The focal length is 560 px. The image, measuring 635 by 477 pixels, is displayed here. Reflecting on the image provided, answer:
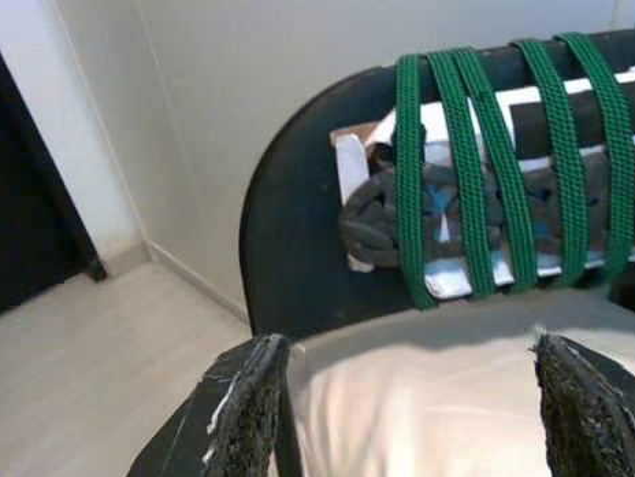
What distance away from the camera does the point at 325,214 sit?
0.388 metres

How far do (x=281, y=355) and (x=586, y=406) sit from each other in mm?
54

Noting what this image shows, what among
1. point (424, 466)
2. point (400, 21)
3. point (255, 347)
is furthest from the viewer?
point (400, 21)

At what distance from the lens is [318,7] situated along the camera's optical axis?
62.1 cm

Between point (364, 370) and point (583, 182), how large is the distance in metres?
0.212

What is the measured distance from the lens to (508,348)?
41.9cm

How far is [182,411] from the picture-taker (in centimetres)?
8.1

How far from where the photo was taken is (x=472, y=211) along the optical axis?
1.150 feet

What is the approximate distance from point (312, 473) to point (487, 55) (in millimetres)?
336

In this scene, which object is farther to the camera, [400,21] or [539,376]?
[400,21]

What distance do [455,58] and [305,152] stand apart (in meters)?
0.119

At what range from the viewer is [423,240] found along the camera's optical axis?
14.15 inches

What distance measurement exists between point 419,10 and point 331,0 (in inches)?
4.65

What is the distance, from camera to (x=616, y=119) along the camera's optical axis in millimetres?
343

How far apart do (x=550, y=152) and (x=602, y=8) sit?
0.142m

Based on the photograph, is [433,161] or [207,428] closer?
[207,428]

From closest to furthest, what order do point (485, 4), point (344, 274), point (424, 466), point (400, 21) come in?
point (424, 466), point (344, 274), point (485, 4), point (400, 21)

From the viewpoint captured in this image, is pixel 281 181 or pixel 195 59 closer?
pixel 281 181

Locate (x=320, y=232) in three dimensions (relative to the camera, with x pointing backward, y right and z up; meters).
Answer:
(-0.392, 0.003, 0.004)

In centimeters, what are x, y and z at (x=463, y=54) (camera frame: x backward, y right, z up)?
(-37.9, 9.9, 12.4)

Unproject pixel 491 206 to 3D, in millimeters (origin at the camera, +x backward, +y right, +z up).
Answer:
(-350, 111, 20)

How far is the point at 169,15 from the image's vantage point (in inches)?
33.84

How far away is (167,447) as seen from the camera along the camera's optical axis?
0.074 meters
